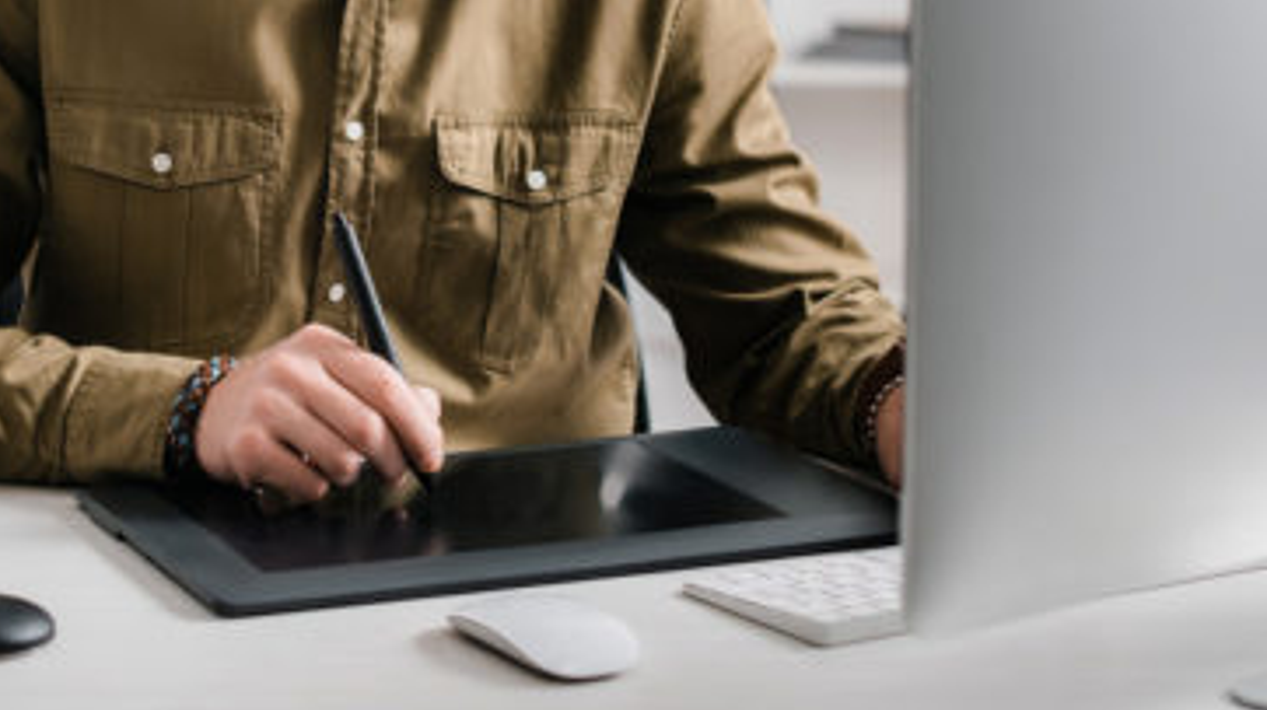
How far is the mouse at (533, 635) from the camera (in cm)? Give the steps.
Opposite edges: (449, 619), (641, 656)
Actual size ≈ 9.1 cm
Size in the image = √((641 - 449)² + (656 - 619)²) = 196 px
Focal length ≈ 3640 px
Depth = focal length × actual size / size in the image = 3640 × 9.1 / 196 = 169.0 cm
